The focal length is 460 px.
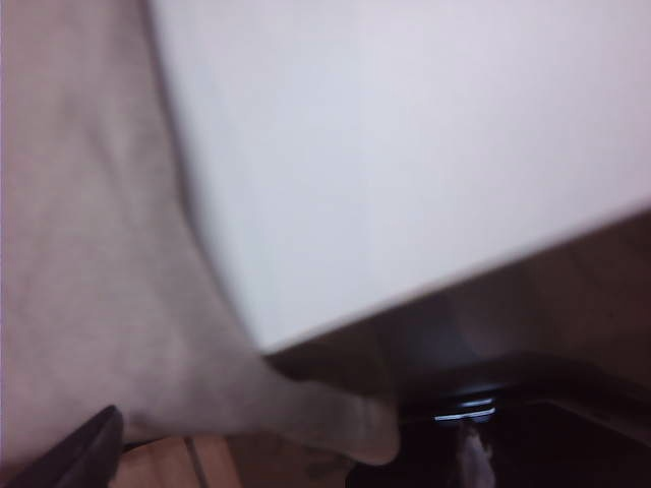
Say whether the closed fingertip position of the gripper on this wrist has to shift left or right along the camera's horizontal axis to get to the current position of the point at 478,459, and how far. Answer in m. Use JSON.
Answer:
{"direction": "right", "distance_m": 0.037}

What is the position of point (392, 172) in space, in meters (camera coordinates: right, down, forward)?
(0.010, -0.011, 0.075)

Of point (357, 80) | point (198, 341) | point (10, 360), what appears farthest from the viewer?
point (10, 360)

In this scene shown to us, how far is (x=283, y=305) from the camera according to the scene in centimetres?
8.8

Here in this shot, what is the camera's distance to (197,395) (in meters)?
0.106

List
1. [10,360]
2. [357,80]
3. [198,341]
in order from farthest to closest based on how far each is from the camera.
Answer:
1. [10,360]
2. [198,341]
3. [357,80]

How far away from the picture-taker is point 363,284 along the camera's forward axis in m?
0.079

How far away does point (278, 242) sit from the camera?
0.088 m

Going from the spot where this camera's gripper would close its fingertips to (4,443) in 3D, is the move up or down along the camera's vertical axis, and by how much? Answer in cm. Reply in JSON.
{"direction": "down", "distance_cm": 2.5}

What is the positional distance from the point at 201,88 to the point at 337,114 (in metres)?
0.034

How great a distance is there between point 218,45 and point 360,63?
0.110ft

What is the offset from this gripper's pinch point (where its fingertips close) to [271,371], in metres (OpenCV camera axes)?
(-0.004, -0.010, 0.002)

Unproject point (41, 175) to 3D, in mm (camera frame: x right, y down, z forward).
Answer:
(-80, -19, 128)

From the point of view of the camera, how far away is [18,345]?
13.6 cm

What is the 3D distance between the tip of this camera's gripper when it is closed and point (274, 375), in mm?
10

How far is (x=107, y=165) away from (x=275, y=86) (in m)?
0.051

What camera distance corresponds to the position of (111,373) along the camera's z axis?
11.5 centimetres

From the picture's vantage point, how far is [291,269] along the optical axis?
8.7 centimetres

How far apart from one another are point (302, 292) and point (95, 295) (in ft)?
0.205

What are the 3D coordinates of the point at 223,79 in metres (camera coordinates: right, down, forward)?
(-0.022, -0.033, 0.093)

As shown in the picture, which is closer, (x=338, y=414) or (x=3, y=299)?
(x=338, y=414)

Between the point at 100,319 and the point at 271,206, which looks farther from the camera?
the point at 100,319

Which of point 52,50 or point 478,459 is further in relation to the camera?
point 52,50

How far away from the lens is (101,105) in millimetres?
111

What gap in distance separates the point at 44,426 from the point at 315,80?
0.411 feet

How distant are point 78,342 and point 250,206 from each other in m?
0.067

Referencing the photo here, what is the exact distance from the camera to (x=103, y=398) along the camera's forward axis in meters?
0.119
